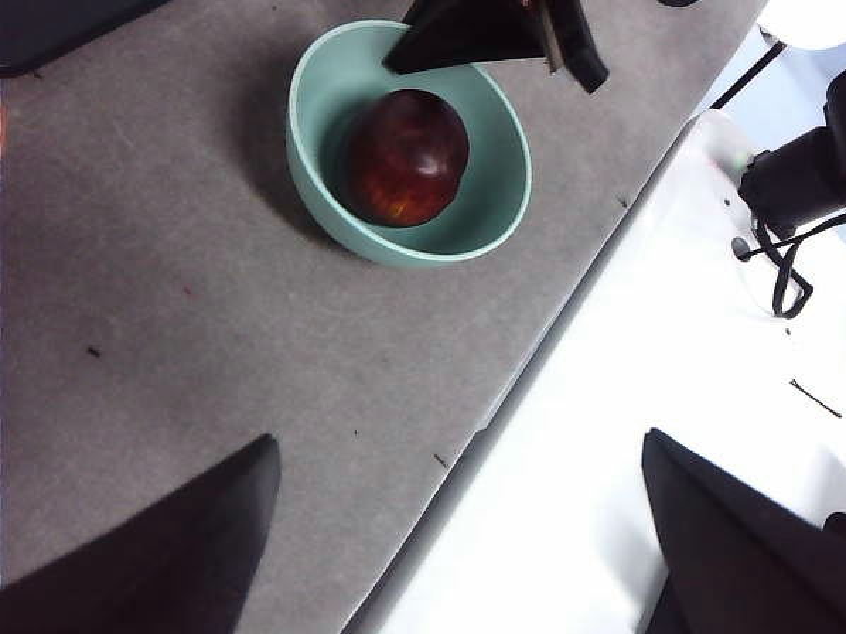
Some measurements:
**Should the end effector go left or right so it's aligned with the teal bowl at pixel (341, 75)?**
Left

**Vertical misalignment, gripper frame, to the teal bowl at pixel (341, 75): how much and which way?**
Up 6.2 cm

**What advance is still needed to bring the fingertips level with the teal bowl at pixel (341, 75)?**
22.8 cm

